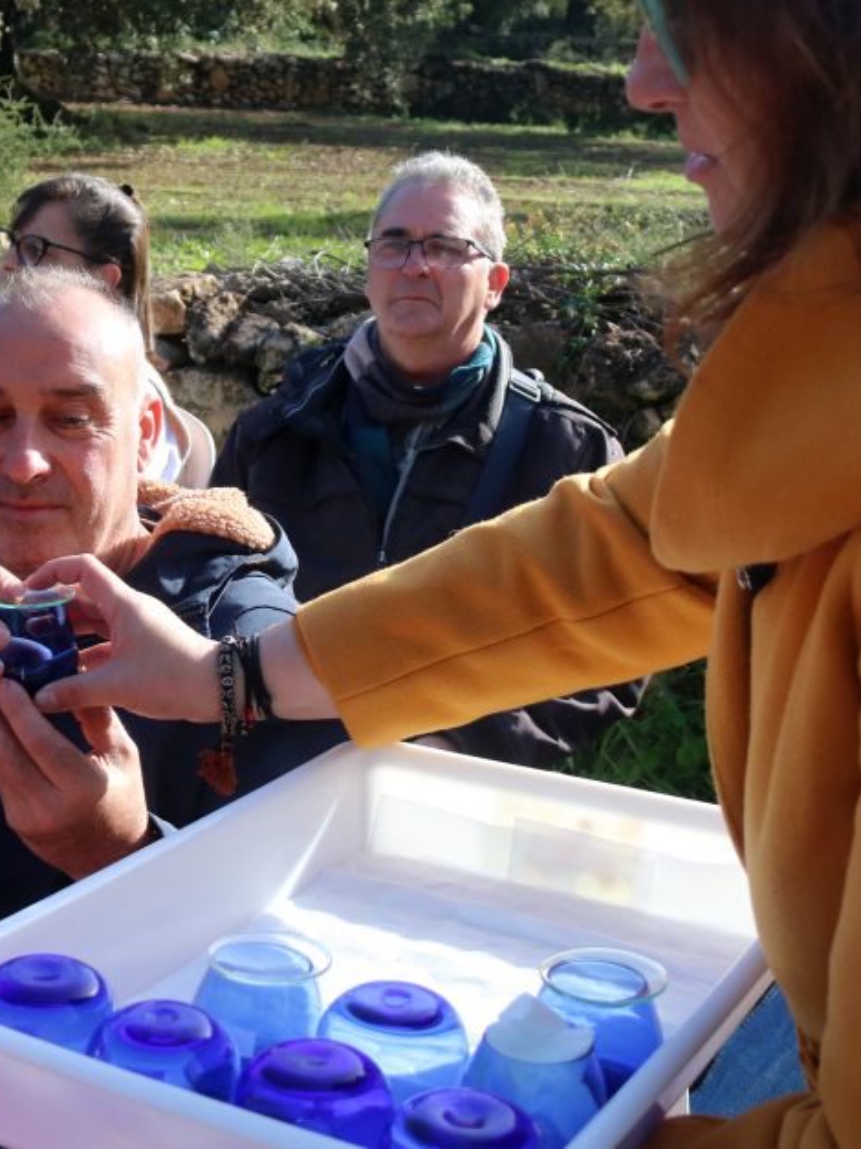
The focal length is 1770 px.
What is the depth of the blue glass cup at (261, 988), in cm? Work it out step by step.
Edges: (193, 1000), (322, 1000)
Physical size ≈ 10.4 cm
Size in pixels = 322 - 193 = 129 px
Distance = focal length × physical size / size in pixels = 1770 × 10.4 / 129 = 142.7 cm
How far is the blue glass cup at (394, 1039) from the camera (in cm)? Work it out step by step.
Edges: (347, 989), (458, 1084)
Physical size ≈ 11.1 cm
Size in pixels = √((458 - 347)² + (1084 - 989)²) = 146 px
Distance = focal length × physical size / size in pixels = 1770 × 11.1 / 146 = 134.6 cm
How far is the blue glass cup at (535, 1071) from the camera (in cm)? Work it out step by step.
Edges: (488, 1025), (594, 1116)
Physical size ≈ 9.9 cm
Size in pixels = √((594 - 488)² + (1116 - 1025)²) = 140 px
Distance = focal length × physical size / size in pixels = 1770 × 9.9 / 140 = 125.2 cm
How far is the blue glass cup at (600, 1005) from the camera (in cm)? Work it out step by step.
Edges: (605, 947), (606, 1093)
Physical size ≈ 11.5 cm
Size in pixels = √((606 - 605)² + (1093 - 947)²) = 146 px
Distance = focal length × physical size / size in pixels = 1770 × 11.5 / 146 = 139.4 cm
